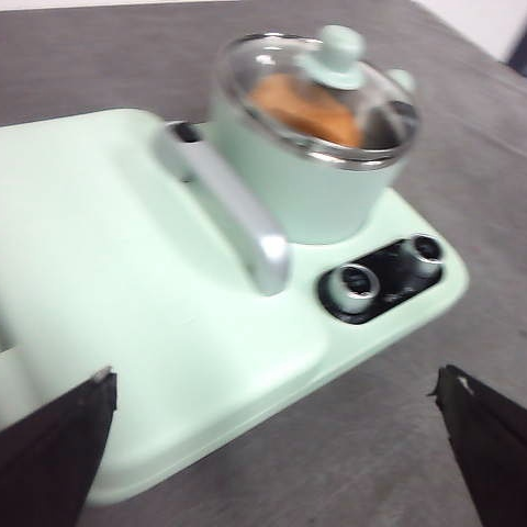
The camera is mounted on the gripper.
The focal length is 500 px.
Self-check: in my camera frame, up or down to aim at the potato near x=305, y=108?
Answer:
up
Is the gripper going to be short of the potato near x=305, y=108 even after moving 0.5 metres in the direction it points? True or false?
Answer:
false
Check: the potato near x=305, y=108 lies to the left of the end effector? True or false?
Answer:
false
